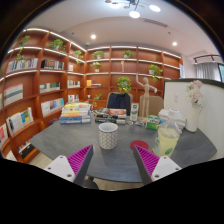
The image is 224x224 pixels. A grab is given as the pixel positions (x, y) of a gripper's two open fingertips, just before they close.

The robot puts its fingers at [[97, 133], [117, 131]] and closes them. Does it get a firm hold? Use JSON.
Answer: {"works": true}

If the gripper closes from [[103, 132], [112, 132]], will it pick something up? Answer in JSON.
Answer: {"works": false, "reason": "misses"}

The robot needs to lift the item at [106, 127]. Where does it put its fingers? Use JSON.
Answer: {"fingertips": [[97, 132], [118, 132]]}

